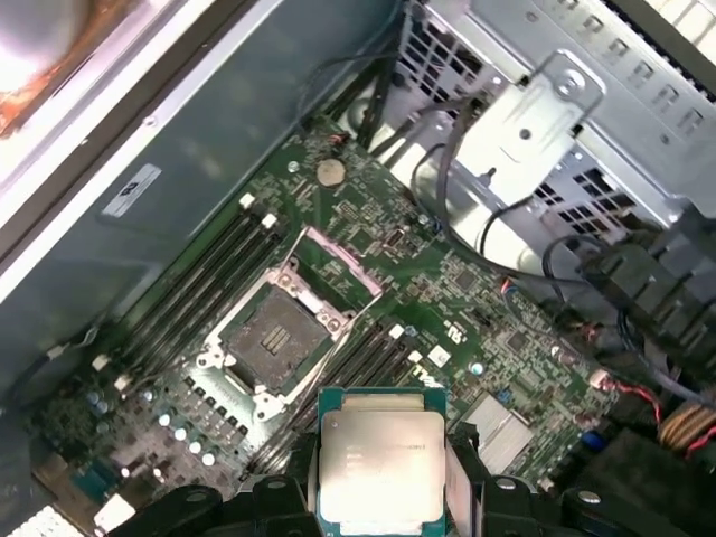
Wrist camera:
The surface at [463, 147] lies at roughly 9.4 inches from the camera.
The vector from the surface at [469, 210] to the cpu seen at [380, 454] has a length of 9.1 inches.
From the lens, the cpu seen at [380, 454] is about 5.9 inches away.
